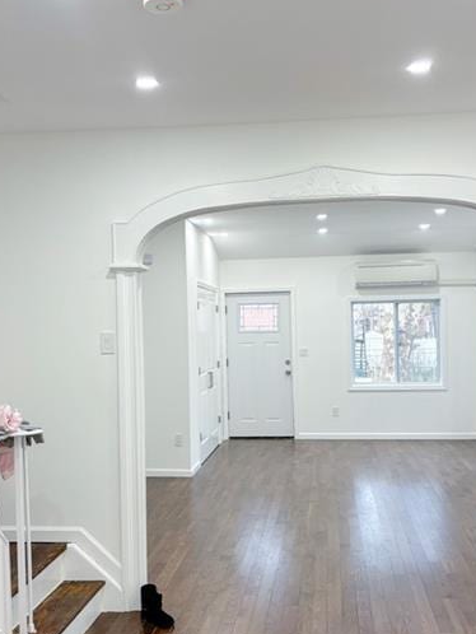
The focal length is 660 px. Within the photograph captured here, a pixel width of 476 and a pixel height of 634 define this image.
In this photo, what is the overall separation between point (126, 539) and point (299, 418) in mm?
5332

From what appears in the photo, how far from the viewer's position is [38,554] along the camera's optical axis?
3495 mm

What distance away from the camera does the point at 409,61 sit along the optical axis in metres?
2.85

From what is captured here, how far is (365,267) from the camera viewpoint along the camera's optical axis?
8568 millimetres

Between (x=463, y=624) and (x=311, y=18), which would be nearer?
(x=311, y=18)

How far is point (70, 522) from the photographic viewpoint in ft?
12.0

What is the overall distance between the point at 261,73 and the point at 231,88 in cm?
22

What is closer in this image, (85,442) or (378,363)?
(85,442)

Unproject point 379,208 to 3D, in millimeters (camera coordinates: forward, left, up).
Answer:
(6576, -1410, 1078)

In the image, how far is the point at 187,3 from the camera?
7.60 feet

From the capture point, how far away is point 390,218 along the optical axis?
7064 mm

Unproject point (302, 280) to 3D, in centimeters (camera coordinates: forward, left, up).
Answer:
(876, -85, 48)

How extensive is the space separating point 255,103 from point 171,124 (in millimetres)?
539

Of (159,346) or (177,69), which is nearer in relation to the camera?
(177,69)

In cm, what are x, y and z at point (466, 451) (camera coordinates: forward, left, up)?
(765, -267, -157)

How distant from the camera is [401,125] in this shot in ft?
11.6

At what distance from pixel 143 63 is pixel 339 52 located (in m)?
0.82

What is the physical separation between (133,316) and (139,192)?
68cm

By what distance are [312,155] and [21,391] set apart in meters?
2.08

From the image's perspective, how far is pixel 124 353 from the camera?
362 centimetres

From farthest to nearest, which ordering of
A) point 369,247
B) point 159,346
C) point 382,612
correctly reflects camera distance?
1. point 369,247
2. point 159,346
3. point 382,612

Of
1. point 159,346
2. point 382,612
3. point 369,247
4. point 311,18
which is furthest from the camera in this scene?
point 369,247

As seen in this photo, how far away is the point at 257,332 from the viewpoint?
8893 millimetres
